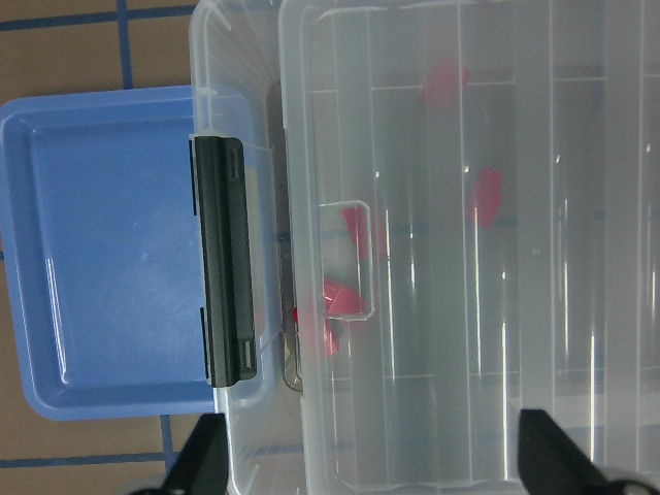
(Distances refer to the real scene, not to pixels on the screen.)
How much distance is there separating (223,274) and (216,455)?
19.3cm

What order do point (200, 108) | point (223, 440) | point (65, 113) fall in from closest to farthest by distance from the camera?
point (223, 440)
point (200, 108)
point (65, 113)

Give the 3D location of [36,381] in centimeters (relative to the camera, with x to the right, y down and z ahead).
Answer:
(-31.4, 14.2, 50.1)

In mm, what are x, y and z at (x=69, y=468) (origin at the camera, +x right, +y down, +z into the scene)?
(-298, 250, 534)

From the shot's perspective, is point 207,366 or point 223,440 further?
point 207,366

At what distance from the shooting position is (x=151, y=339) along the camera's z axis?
0.516 meters

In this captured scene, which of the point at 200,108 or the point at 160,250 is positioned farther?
the point at 160,250

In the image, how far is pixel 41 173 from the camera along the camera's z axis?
0.498m

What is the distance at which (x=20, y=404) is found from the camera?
52.5 cm

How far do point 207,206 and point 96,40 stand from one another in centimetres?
30.2

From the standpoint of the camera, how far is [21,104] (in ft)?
1.554

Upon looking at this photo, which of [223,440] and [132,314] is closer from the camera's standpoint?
[223,440]

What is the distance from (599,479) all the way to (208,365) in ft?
0.876

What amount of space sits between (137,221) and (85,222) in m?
0.056

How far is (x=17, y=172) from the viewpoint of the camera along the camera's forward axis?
1.591 ft

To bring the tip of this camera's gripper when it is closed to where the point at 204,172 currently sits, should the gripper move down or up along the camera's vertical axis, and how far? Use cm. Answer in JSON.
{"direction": "up", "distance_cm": 10.6}

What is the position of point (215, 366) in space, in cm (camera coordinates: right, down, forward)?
(-8.0, 8.1, 32.1)

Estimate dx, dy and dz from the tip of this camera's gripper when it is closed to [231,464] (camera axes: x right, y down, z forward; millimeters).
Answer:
(-81, 87, 158)

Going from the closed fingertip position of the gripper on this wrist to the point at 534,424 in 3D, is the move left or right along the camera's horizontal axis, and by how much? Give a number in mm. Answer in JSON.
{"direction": "right", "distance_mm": 45}

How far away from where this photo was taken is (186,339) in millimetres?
515

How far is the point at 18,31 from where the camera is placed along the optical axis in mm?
487

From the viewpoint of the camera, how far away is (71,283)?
511 mm

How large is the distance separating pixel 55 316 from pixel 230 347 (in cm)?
30.1

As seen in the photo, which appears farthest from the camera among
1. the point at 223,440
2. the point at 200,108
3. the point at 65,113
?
the point at 65,113

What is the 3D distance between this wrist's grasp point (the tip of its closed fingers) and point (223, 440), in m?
0.049

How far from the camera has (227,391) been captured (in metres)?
0.327

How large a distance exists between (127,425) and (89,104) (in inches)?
13.54
